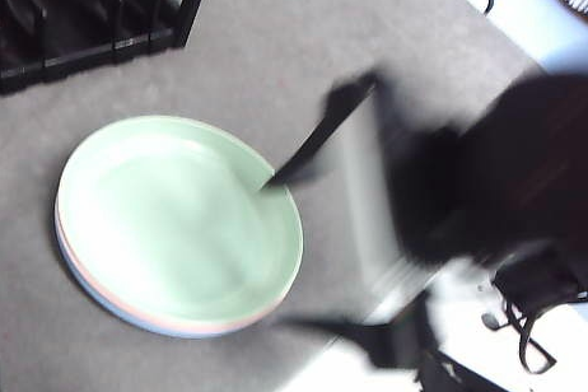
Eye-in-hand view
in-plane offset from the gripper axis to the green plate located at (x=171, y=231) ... Left: 3.4 cm, then down: 9.9 cm.
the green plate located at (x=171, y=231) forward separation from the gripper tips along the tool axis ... 34.8 cm.
